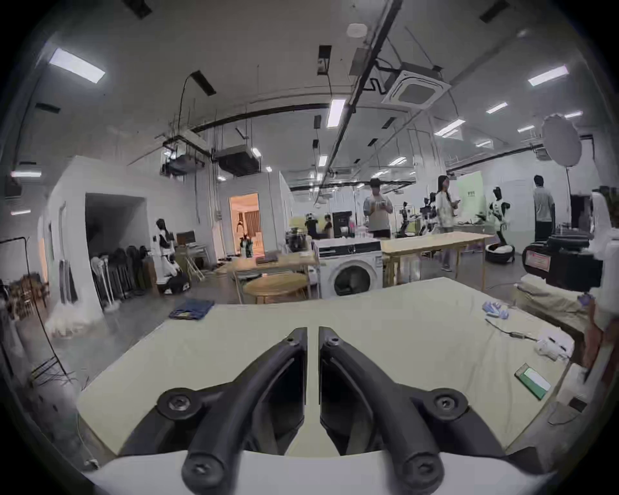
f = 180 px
farther of point (295, 286) and point (242, 328): Point (295, 286)
point (299, 283) depth value: 6.4 ft
depth of point (409, 101): 8.0 ft
larger camera distance point (160, 207) or point (310, 302): Point (160, 207)
depth reading for point (174, 219): 15.0 ft
